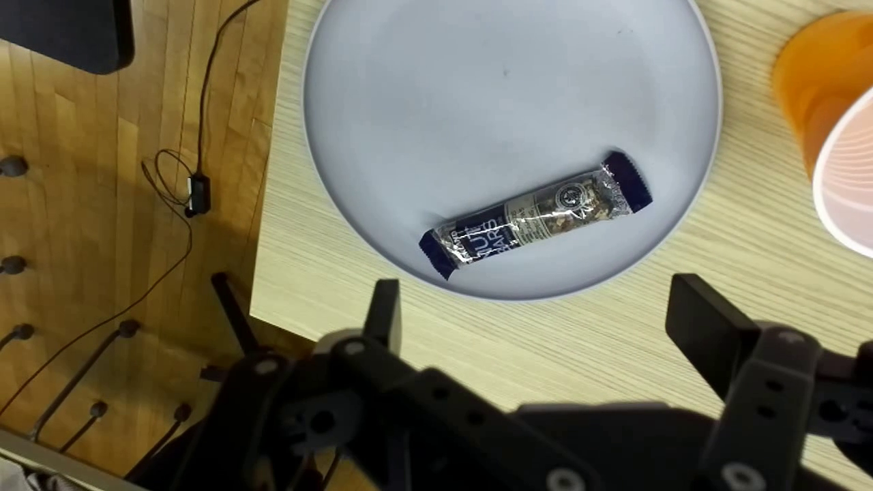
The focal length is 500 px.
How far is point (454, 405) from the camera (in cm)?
8.6
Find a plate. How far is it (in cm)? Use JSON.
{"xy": [470, 109], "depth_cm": 32.6}
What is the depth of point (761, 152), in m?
0.305
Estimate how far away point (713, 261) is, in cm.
35.2
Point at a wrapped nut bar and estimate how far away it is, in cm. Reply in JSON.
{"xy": [535, 217], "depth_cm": 33.8}
